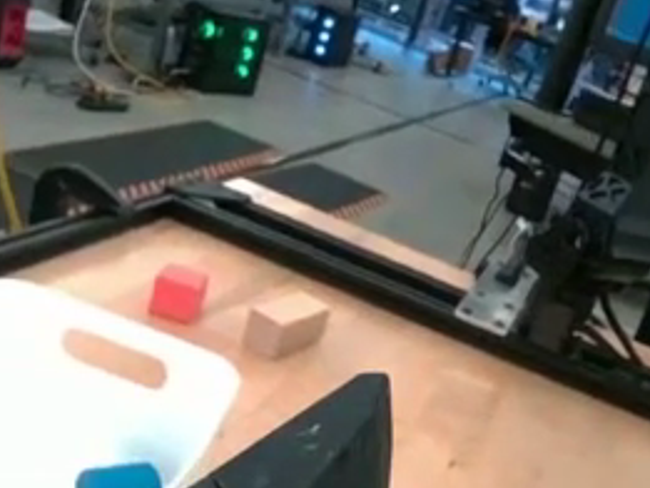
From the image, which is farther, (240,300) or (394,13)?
(394,13)

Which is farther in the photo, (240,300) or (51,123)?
(51,123)

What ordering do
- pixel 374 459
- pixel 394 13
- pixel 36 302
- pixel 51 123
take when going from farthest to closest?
pixel 394 13
pixel 51 123
pixel 36 302
pixel 374 459

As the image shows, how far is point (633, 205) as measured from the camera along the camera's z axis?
63.6 cm

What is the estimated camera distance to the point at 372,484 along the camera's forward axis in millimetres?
91

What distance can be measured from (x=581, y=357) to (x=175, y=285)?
1.159ft

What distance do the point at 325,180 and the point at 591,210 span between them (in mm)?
2936

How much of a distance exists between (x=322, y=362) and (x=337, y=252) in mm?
188

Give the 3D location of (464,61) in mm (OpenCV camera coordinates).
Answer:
(909, -1179, 5176)

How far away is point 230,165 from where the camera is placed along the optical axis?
3.63 metres

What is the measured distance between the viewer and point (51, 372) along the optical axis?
1.414 ft

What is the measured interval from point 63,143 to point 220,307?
286.4 centimetres

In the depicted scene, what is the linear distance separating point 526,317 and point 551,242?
70mm

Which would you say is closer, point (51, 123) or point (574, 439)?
point (574, 439)

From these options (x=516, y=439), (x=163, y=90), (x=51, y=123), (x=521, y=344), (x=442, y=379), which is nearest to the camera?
(x=516, y=439)

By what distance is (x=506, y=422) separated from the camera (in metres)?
0.58

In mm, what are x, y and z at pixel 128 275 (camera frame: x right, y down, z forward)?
(-143, 24, 646)

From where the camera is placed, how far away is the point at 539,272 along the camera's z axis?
0.69m

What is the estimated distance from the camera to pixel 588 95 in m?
1.08

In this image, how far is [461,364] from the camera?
0.65m

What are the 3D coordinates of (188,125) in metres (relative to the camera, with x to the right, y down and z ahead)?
(-0.616, -0.552, 4.005)

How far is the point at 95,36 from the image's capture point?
423.4 cm

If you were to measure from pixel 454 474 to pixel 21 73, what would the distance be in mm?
3819
